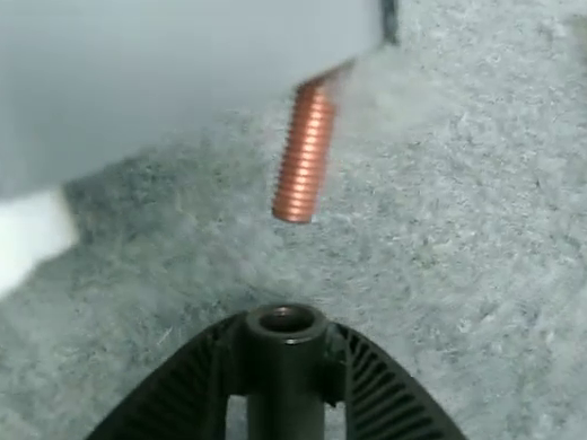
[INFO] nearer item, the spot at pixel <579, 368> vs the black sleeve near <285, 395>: the black sleeve near <285, 395>
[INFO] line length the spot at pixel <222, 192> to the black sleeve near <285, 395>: 15.1 cm
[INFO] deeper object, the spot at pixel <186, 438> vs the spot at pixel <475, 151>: the spot at pixel <475, 151>
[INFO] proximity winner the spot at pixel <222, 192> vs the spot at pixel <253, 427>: the spot at pixel <253, 427>
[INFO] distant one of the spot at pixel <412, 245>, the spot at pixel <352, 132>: the spot at pixel <352, 132>
